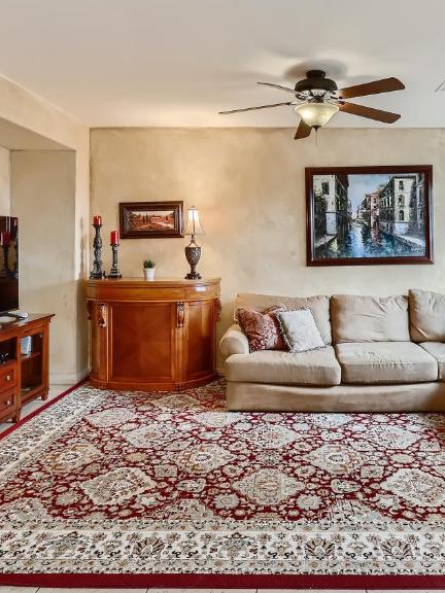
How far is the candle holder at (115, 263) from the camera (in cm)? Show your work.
Edge pixels: (114, 243), (114, 278)
Physical size ≈ 36.3 cm
Size in pixels = 278 - 243 = 35 px
Focal length ≈ 470 px
Depth = focal length × physical size / size in pixels = 470 × 36.3 / 35 = 487.5 cm
